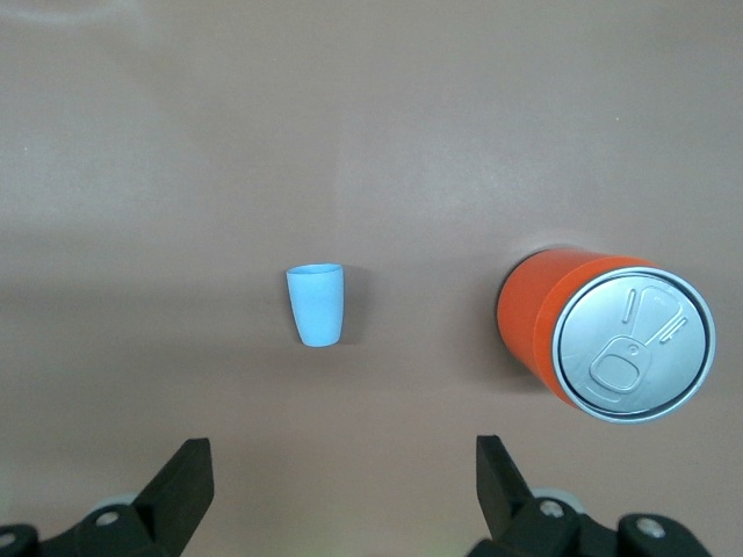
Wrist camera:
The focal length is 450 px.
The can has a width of 165 millimeters.
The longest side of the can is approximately 250 millimeters.
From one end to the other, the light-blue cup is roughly 119 millimeters.
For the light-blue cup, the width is 70 millimeters.
